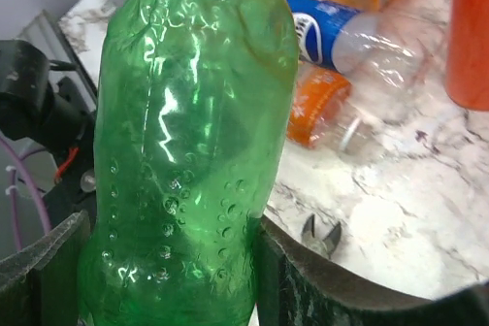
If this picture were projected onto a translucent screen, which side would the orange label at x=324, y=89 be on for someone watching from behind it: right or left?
left
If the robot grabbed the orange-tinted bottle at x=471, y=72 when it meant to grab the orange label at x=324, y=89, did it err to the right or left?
right
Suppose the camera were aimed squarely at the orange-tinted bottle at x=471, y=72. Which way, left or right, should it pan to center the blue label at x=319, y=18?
left
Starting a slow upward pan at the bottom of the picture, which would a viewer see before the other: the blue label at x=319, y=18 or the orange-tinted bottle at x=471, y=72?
the orange-tinted bottle
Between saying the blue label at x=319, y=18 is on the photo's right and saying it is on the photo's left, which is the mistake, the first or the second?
the second
